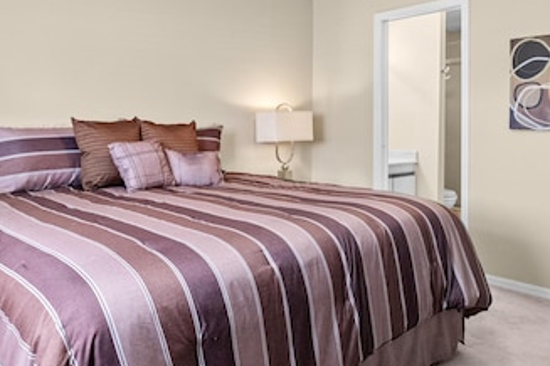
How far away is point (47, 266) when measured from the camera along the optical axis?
4.47 ft

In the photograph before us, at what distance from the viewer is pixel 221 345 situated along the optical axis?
4.50 ft

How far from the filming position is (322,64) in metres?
4.68

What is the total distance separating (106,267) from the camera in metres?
1.31

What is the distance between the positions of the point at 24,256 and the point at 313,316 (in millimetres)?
918

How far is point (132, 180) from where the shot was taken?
274cm

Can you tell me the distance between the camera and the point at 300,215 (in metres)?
1.93

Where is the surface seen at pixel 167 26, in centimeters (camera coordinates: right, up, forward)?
(-83, 122, 362)

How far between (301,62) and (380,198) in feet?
8.73

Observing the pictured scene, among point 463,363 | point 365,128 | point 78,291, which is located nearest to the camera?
point 78,291

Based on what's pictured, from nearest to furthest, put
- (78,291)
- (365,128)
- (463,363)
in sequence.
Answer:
(78,291), (463,363), (365,128)

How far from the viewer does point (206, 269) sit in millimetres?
1393

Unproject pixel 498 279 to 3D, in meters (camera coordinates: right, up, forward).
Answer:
(1.60, -0.67, 3.60)

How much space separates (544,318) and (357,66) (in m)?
2.47

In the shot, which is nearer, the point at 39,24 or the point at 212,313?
the point at 212,313

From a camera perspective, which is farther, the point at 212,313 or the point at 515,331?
the point at 515,331

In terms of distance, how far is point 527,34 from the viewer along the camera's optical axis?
10.7ft

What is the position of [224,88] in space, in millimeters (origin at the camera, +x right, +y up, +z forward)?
(-432, 817, 4047)

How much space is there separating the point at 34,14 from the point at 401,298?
8.87 ft

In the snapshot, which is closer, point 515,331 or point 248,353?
point 248,353

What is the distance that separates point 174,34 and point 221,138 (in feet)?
2.99

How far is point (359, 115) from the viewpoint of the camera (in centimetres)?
442

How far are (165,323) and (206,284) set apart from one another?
16cm
